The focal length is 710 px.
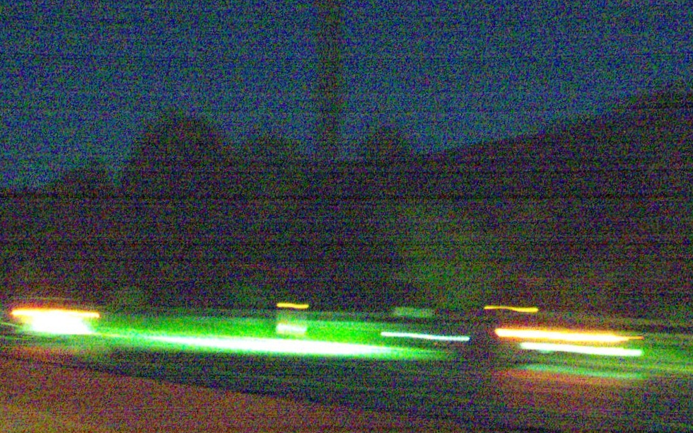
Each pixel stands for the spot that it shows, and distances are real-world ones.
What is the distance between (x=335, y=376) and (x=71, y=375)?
490 cm

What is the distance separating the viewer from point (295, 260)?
1443 inches

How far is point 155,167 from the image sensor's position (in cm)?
5154

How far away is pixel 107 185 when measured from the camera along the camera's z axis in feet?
218

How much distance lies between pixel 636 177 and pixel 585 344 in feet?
47.5

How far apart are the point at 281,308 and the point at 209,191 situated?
59.1 ft

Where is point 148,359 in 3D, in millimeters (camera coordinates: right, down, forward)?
(-4782, 3344, 16712)

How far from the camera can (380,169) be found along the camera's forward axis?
3930cm

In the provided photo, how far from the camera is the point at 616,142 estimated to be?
30.1 meters

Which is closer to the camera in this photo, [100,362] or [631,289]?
[100,362]

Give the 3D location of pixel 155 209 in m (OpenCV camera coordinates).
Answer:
(-13.69, -0.43, 50.68)

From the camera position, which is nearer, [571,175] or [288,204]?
[571,175]

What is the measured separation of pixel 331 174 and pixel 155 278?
15302mm

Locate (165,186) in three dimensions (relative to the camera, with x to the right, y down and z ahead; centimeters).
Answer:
(-1326, -208, 5176)

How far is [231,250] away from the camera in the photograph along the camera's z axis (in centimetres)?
4119

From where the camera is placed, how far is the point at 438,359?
729 inches

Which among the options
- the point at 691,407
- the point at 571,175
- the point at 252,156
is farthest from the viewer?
the point at 252,156

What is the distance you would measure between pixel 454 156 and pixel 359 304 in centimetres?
881

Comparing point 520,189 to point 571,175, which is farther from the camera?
point 520,189

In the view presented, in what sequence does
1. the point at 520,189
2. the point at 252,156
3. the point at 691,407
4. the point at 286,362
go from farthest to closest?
the point at 252,156, the point at 520,189, the point at 286,362, the point at 691,407

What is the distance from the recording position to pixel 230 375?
13.0 m

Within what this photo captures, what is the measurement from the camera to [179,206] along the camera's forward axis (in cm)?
4956

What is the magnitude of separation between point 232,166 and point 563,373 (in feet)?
114
